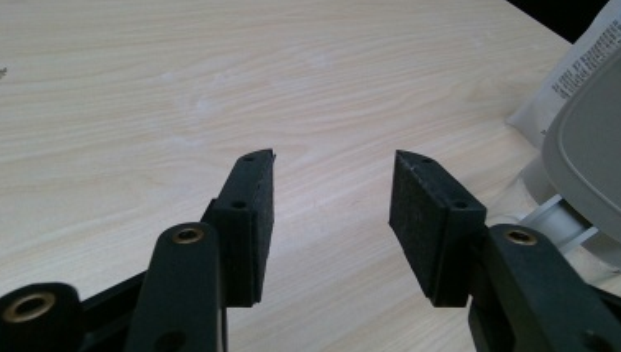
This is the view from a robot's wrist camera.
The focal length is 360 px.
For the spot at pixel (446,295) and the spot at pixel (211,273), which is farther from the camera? the spot at pixel (446,295)
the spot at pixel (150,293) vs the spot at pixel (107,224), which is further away the spot at pixel (107,224)
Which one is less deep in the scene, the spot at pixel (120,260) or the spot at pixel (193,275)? the spot at pixel (193,275)
